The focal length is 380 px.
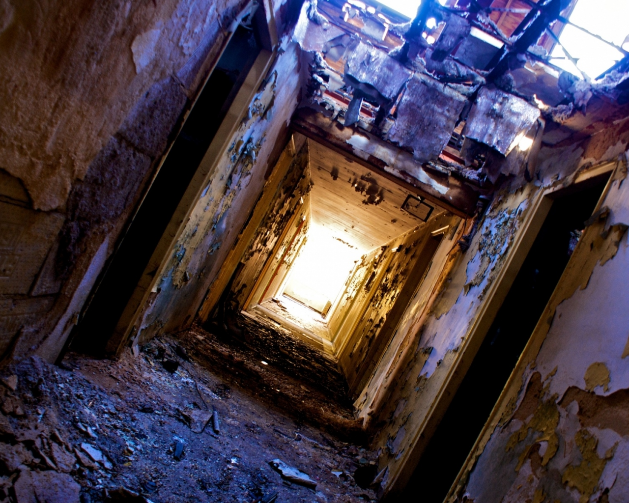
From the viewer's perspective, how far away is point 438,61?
10.3 ft

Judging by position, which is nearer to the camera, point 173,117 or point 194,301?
point 173,117

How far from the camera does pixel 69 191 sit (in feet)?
5.11

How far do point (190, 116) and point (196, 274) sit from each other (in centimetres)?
177

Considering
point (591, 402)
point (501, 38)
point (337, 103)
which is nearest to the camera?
point (591, 402)

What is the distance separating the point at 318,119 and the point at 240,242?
6.55 ft

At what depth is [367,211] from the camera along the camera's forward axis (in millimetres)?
7578

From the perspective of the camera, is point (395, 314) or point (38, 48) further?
point (395, 314)

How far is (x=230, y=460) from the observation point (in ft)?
7.32

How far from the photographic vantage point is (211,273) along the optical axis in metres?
4.63

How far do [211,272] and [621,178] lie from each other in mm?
3965

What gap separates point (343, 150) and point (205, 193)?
5.93ft

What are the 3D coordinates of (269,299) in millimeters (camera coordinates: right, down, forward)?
(-1589, 1675, 13109)

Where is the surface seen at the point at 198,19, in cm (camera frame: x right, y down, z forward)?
(-52, -104, 168)

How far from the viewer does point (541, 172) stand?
3.06 metres

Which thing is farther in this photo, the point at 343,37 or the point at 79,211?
the point at 343,37

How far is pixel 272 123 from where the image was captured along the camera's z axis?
11.3 feet

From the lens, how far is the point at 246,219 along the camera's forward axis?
491cm

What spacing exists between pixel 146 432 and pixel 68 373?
1.75ft

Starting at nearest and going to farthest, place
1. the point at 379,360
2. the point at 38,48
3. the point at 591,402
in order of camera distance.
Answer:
the point at 38,48 < the point at 591,402 < the point at 379,360

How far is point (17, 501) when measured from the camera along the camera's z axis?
1.22m

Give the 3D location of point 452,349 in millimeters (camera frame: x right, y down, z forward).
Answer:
(1051, 749, 2850)

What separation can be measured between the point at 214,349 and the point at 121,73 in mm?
3551
